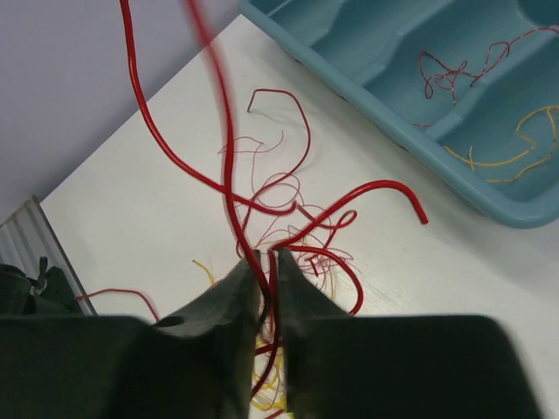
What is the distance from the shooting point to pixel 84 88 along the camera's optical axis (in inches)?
23.33

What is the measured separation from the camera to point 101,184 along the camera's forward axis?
22.84 inches

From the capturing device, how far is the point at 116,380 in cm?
3.1

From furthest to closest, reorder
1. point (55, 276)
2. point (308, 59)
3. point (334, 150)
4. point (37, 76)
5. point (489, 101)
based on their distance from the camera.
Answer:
point (37, 76) → point (55, 276) → point (334, 150) → point (308, 59) → point (489, 101)

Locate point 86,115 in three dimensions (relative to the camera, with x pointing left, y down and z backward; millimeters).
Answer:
(354, -175, -619)

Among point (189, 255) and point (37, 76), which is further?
point (37, 76)

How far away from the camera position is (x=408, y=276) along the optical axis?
346 millimetres

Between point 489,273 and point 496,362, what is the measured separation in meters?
0.344

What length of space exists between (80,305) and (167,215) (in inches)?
6.66

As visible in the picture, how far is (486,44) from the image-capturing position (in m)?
0.430

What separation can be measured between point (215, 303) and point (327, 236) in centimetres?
31.8

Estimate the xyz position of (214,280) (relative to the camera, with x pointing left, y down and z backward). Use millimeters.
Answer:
(81, 83, -420)

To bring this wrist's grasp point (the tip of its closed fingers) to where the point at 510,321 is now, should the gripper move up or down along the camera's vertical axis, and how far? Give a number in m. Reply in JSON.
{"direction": "down", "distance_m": 0.077}

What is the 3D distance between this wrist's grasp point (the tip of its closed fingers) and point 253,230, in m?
0.287

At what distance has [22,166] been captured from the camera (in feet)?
1.959

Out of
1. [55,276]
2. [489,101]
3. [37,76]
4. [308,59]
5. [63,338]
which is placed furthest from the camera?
[37,76]

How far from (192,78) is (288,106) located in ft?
0.744

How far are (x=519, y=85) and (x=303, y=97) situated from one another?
270 millimetres

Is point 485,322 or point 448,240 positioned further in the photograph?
point 448,240

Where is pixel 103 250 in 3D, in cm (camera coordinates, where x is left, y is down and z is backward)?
(26.3, 5.8, -50.8)

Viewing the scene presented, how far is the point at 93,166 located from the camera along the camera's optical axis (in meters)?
0.611

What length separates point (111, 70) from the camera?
60.4cm

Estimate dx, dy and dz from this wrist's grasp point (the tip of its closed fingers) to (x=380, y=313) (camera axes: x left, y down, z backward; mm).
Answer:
(-103, 81, -190)

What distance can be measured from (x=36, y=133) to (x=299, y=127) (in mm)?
455

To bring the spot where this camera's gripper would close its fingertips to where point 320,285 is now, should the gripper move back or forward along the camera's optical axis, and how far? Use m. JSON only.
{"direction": "forward", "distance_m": 0.223}

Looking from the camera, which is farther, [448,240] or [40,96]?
[40,96]

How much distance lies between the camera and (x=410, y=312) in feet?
1.082
